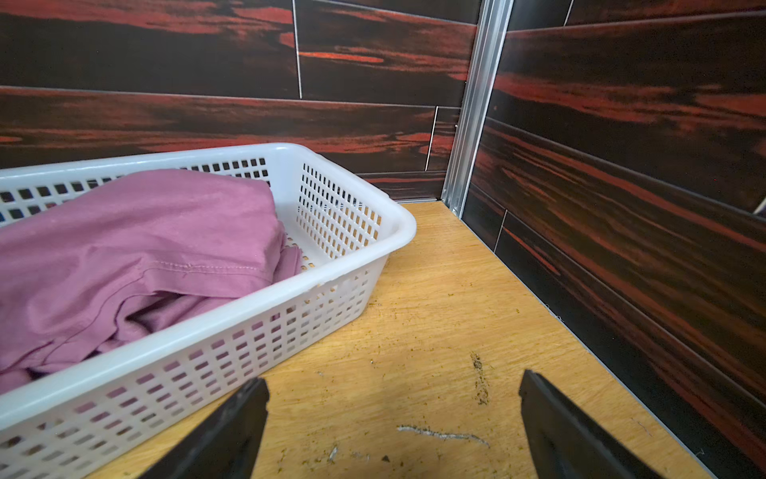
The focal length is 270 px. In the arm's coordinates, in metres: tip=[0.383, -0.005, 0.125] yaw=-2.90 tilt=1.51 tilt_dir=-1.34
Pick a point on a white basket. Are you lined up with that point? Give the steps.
White basket: at (86, 413)
Spot straight below the gripper: below the image
Offset right in the image ≈ -0.143 m
Offset up in the image ≈ 0.015 m
Image right, in the arm's axes = (cos(yaw), sin(yaw)) = (cos(-2.90), sin(-2.90)) = (-0.971, -0.239)
Image up, in the arm's axes = (-sin(yaw), cos(yaw)) = (0.239, -0.971)
Move = offset right × image right + offset up × image up = -0.143 × (-0.971, -0.239) + 0.015 × (0.239, -0.971) = (0.142, 0.020) m
Target = tip + move = (0.383, -0.005) + (0.142, 0.020) = (0.525, 0.015) m
Length of the move = √(0.142² + 0.020²) = 0.143 m
Lined up (within 0.02 m)? 0.143 ≥ 0.02, so no
